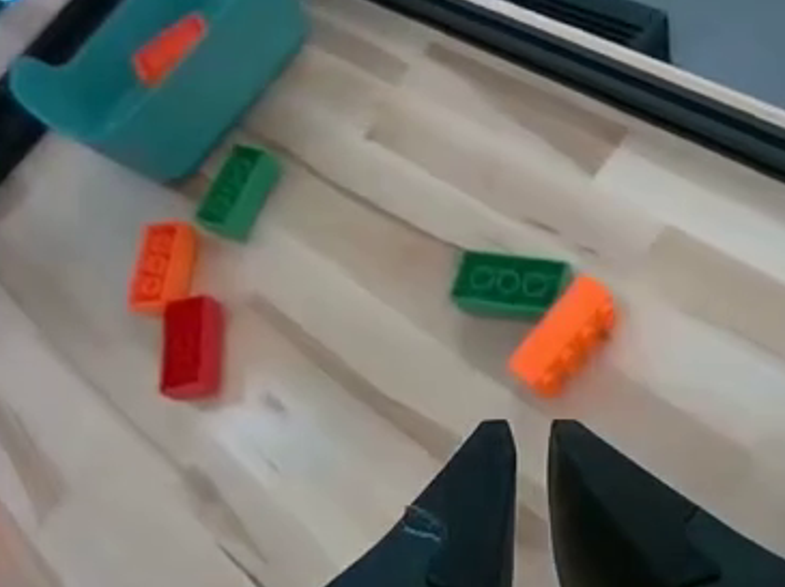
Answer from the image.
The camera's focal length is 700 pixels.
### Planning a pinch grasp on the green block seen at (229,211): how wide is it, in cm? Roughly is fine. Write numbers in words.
four centimetres

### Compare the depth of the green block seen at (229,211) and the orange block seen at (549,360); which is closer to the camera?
the orange block

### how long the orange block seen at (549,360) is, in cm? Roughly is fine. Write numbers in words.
six centimetres

